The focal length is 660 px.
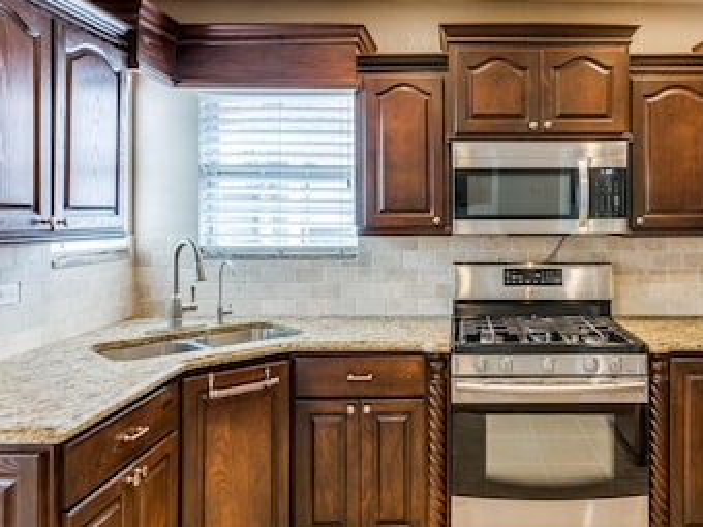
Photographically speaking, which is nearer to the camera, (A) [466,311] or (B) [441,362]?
(B) [441,362]

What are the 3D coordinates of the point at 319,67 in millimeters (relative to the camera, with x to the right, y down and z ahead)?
(-143, -918, 3039)

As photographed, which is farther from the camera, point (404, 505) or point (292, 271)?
point (292, 271)

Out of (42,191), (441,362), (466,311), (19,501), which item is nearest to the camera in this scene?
(19,501)

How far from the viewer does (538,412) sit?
2.64m

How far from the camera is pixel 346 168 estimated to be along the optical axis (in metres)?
3.41

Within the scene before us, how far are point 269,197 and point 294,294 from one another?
20.3 inches

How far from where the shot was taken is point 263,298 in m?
3.50

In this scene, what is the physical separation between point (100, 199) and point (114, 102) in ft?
1.33

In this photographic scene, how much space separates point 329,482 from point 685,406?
151cm

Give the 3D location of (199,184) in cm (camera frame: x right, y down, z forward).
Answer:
(-75, -41, 350)

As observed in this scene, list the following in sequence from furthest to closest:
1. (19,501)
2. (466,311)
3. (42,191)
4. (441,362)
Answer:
(466,311) > (441,362) > (42,191) > (19,501)

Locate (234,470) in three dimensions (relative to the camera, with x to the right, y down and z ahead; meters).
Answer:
(-0.43, 0.79, 2.75)

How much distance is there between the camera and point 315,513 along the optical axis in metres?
2.89

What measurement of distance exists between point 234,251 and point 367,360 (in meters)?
1.06

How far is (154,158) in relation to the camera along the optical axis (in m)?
3.50

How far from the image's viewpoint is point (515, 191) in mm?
2941

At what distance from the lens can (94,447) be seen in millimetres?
2030

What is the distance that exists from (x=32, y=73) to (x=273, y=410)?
1507mm

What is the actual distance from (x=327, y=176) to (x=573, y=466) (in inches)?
71.4

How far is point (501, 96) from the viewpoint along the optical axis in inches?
115

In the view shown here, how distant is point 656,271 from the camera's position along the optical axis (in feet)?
10.5

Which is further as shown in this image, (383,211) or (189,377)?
(383,211)
